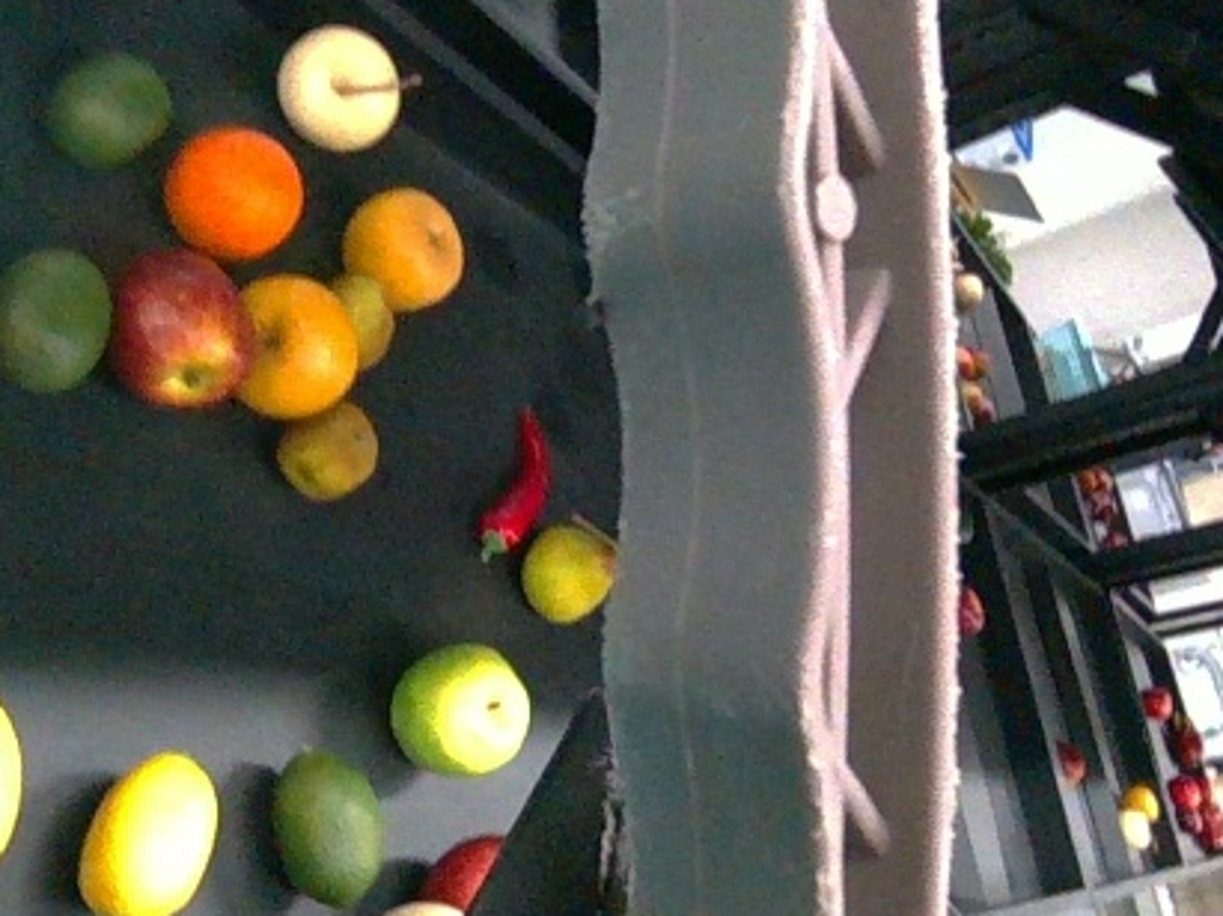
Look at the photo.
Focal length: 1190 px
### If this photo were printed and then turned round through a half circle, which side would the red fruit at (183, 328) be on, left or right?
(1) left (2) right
(2) right

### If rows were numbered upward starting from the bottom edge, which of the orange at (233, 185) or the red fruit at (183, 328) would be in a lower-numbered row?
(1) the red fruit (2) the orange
(1) the red fruit

